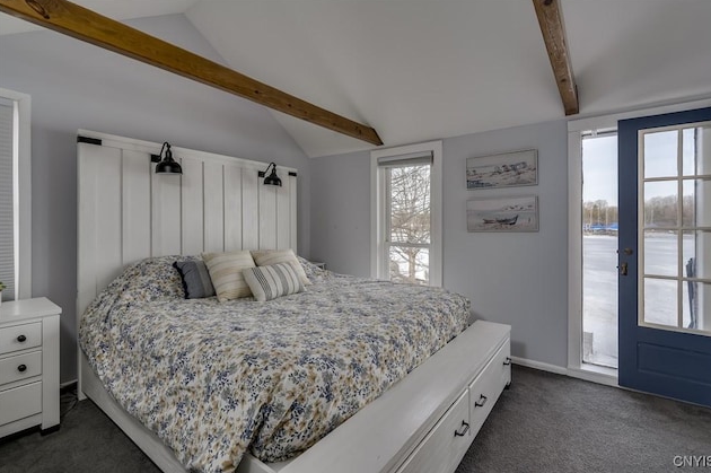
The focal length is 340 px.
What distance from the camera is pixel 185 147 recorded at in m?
3.35

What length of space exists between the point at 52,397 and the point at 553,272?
12.2 feet

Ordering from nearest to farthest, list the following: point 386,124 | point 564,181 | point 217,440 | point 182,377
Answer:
point 217,440 < point 182,377 < point 564,181 < point 386,124

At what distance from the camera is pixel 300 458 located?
46.3 inches

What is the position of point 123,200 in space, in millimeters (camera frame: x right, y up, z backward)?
(-1855, 290, -2723)

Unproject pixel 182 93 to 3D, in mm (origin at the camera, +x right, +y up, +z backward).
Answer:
(-1696, 1406, -3325)

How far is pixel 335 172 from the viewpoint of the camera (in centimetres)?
440

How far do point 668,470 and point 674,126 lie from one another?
2.21 meters

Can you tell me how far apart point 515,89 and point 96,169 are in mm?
3376

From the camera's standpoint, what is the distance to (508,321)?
10.3 ft

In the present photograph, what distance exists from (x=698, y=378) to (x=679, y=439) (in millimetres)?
631

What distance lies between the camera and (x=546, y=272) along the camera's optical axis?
2949mm

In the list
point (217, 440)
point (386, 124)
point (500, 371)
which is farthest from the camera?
point (386, 124)

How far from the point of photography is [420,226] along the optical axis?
3.82 metres

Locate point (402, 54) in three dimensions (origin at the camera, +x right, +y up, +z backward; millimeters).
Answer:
(394, 1526, -2833)

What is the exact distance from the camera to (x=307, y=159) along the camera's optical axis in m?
4.70

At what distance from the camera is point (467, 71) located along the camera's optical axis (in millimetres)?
2806

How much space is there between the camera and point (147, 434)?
176 cm

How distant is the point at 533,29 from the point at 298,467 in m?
2.88

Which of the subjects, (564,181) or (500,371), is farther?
(564,181)

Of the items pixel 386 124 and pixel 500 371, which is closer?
pixel 500 371

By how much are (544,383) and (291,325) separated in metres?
2.17
